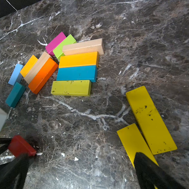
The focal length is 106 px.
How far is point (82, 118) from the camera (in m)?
0.21
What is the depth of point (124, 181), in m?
0.16
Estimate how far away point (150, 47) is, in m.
0.20
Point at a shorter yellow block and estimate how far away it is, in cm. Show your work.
Position in the image: (132, 142)
Edge pixels: (126, 153), (146, 143)
Size in the image = √((146 - 126)² + (153 - 143)²) = 22 px
Actual size ≈ 3.0 cm
Depth = focal length · actual size / size in the image = 106 · 3.0 / 22 = 14.5 cm
